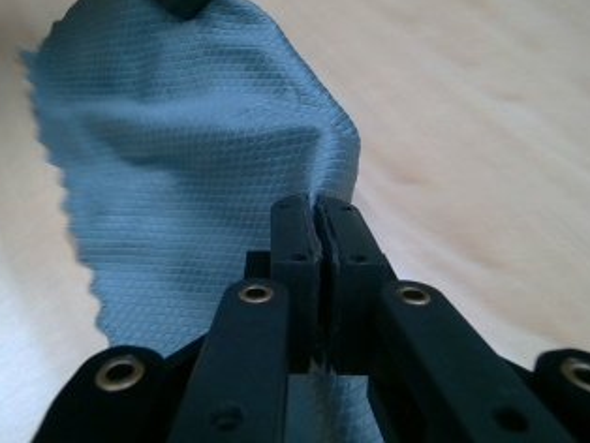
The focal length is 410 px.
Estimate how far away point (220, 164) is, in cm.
14.5
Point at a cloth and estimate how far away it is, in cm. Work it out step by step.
Location: (196, 128)
Edge pixels: (72, 229), (281, 34)
Apparent size = sqrt((281 - 72)**2 + (229 - 34)**2) = 286 px
Real size ~ 11.4 cm
Depth = focal length * real size / apparent size = 410 * 11.4 / 286 = 16.3 cm
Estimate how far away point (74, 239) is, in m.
0.16
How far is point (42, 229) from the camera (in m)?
0.16
